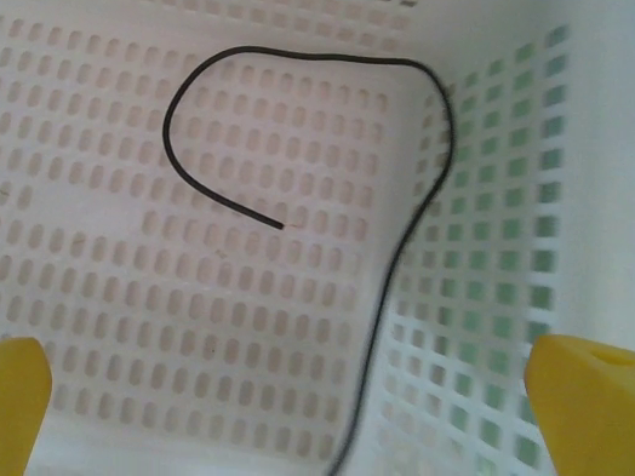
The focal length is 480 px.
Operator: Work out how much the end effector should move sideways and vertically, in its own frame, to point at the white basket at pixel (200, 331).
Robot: left by 0.035 metres, then down by 0.073 metres
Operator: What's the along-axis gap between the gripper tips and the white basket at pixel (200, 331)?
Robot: 0.087 metres
